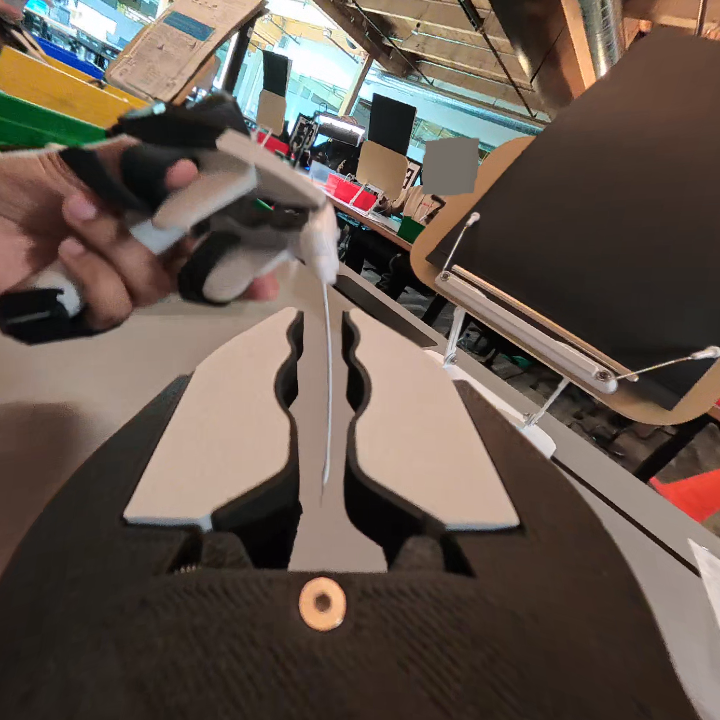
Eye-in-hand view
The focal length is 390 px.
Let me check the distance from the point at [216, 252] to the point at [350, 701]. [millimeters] Around 195 millimeters.
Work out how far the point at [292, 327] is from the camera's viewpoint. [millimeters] It's roughly 114 millimeters from the lens.
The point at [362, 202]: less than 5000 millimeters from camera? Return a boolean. True
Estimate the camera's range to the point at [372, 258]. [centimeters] The point at [372, 258] sits about 223.7 centimeters away.
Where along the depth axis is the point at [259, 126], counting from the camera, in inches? Estimated at 103.8 inches.
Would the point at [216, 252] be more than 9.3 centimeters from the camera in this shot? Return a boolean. True
